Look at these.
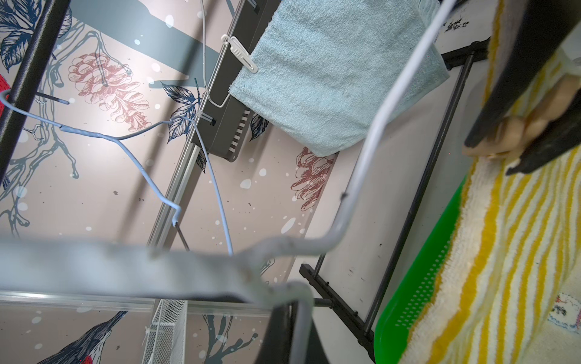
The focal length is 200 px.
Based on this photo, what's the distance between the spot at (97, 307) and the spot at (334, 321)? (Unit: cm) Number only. 55.9
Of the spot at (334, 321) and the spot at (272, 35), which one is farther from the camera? spot at (334, 321)
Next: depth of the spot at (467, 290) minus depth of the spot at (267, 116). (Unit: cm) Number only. -30.7
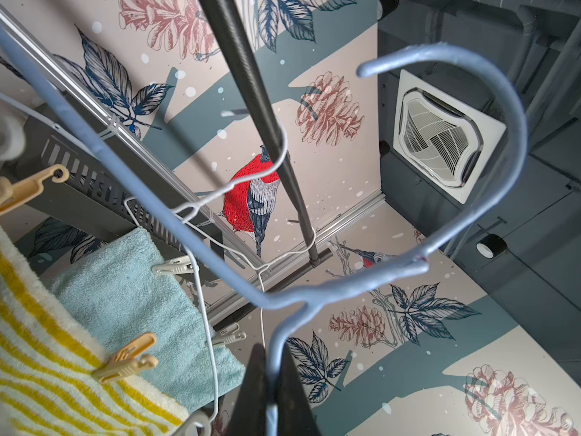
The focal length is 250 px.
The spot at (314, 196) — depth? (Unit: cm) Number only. 82.5
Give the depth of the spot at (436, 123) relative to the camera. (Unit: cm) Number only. 219.6
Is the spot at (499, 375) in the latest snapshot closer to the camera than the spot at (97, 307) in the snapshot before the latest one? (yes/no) No
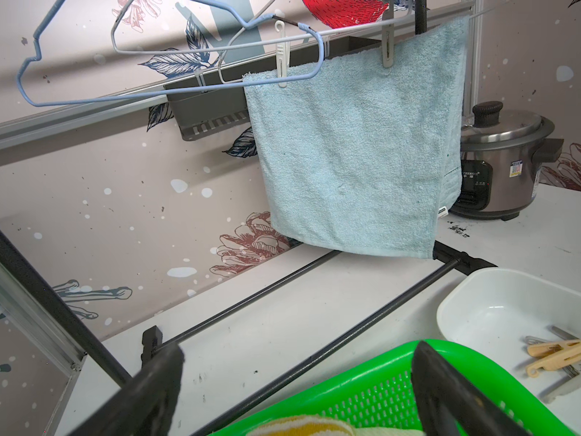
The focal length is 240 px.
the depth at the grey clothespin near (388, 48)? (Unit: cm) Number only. 30.9
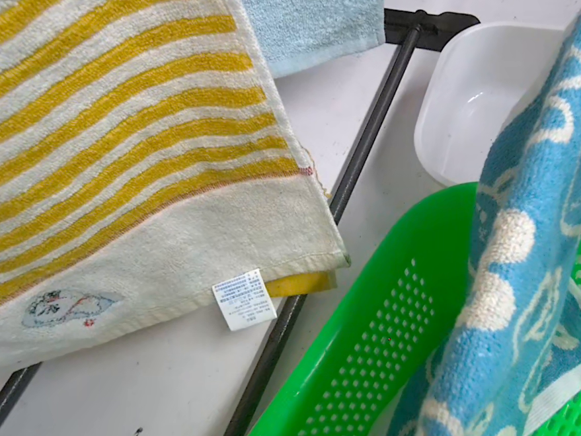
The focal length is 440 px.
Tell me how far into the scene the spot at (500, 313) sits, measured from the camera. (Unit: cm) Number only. 11.7
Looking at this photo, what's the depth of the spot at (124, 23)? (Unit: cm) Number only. 19.7
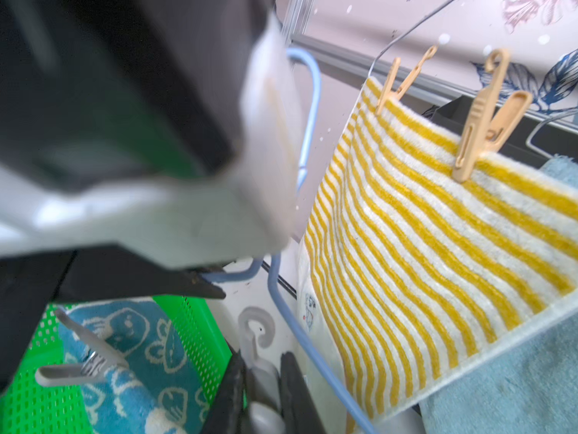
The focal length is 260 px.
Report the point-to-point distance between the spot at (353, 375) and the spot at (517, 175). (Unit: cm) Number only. 22.9
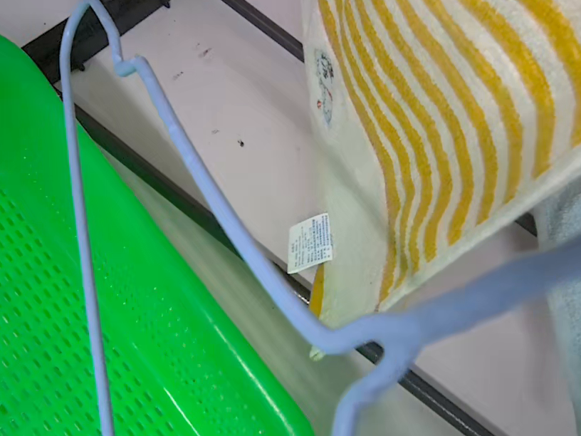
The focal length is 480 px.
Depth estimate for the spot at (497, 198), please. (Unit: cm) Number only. 15.6
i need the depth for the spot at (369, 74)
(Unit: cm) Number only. 25.6
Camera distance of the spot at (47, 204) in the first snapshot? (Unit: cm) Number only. 44.1
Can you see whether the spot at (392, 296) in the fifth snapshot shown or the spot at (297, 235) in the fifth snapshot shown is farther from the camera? spot at (297, 235) in the fifth snapshot shown
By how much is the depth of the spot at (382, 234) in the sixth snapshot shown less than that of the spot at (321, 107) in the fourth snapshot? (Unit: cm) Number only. 19.6
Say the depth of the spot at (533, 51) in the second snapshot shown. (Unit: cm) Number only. 152.8
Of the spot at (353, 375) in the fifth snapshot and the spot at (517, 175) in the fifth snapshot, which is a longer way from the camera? spot at (353, 375) in the fifth snapshot
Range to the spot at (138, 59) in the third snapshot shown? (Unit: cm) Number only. 46.6
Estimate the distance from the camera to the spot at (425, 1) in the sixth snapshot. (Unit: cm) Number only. 19.1
